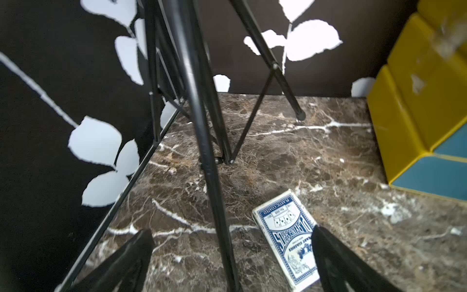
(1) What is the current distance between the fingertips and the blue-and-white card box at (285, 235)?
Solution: Roughly 13.9 cm.
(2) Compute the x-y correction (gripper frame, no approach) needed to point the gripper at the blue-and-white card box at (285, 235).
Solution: 6.9 cm right / 9.9 cm down.
